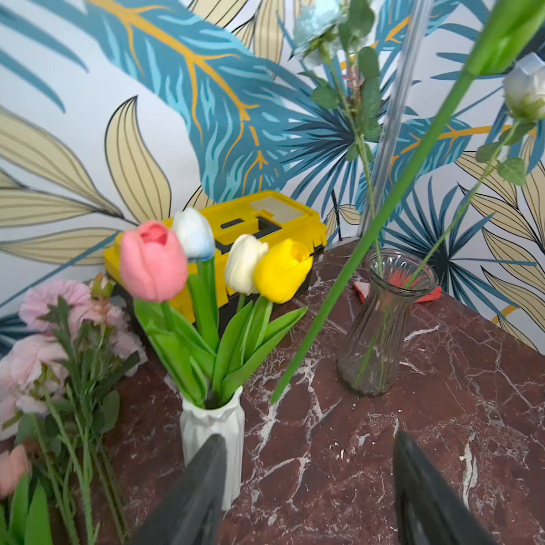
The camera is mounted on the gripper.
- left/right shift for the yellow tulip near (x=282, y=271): left 17 mm
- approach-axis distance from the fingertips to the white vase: 114 mm
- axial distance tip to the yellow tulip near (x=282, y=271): 126 mm
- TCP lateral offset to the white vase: left 88 mm
